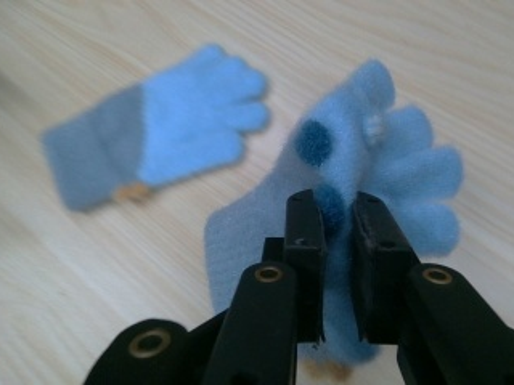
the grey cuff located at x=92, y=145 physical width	53 millimeters
